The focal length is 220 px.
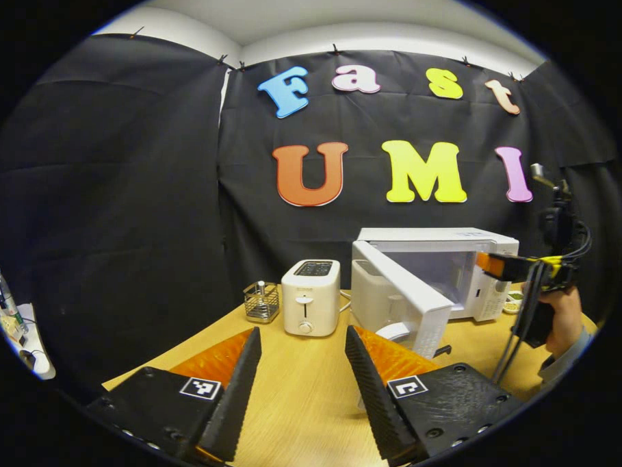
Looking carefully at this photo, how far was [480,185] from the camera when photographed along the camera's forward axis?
68.3 centimetres

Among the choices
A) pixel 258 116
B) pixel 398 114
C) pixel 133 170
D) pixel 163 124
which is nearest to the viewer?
pixel 133 170

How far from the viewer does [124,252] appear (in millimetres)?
556

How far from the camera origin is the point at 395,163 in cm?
77.8

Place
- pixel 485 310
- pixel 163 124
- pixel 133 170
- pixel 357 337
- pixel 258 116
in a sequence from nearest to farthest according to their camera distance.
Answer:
pixel 357 337
pixel 485 310
pixel 133 170
pixel 163 124
pixel 258 116

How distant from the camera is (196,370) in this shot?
0.242ft

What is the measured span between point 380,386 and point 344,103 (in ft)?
3.404

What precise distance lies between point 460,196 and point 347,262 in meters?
0.557

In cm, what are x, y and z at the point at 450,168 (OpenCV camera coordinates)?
(56.5, -29.9, 72.1)

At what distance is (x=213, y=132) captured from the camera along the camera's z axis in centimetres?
86.5

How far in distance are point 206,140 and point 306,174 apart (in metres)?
0.505

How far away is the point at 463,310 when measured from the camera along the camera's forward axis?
0.411 meters

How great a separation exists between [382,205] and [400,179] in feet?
0.467

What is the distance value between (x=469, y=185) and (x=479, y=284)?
53.5 centimetres

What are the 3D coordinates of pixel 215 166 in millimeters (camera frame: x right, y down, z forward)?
(-438, -349, 894)

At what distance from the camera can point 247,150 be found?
2.962 ft

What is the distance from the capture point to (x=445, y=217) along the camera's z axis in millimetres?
741

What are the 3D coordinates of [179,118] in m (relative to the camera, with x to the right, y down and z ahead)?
(-0.569, -0.574, 0.701)

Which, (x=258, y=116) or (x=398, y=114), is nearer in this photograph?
(x=398, y=114)

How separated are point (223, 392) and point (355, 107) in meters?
1.036

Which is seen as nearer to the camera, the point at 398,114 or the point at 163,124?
the point at 163,124

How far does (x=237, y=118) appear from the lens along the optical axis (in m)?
0.897

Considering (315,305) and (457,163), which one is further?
(457,163)
